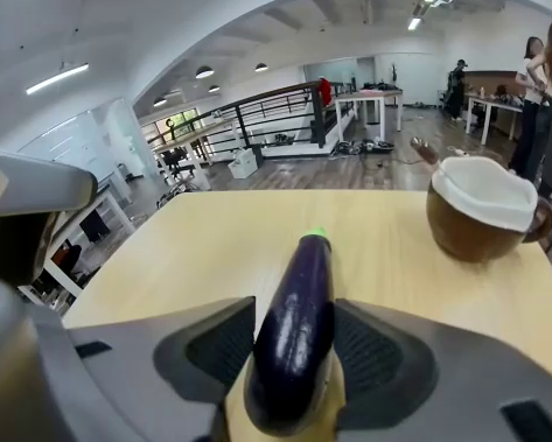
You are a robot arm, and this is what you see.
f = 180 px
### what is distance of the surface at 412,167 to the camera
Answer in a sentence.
From the lens, the surface at 412,167 is about 157 centimeters away.

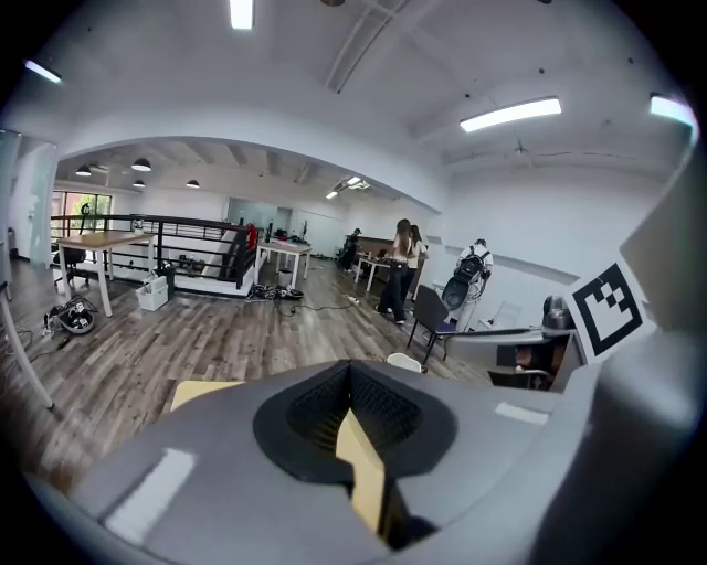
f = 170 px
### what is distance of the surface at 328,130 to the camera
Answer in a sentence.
From the lens, the surface at 328,130 is about 195 centimeters away.

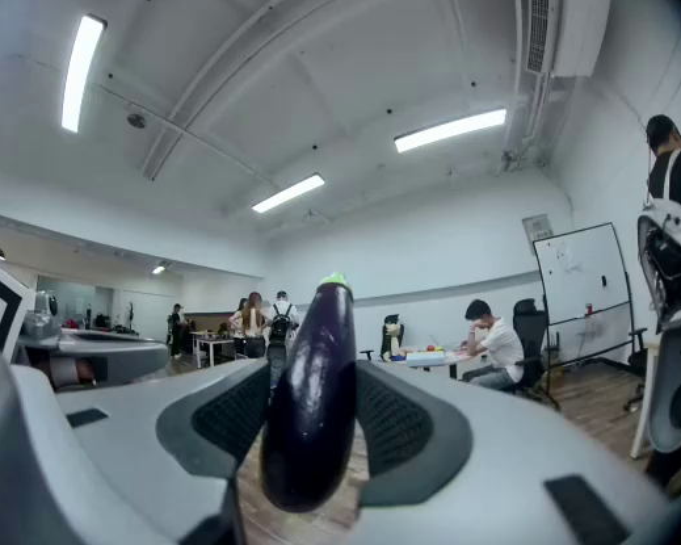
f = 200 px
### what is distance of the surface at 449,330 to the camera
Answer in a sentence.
From the lens, the surface at 449,330 is about 286 centimeters away.

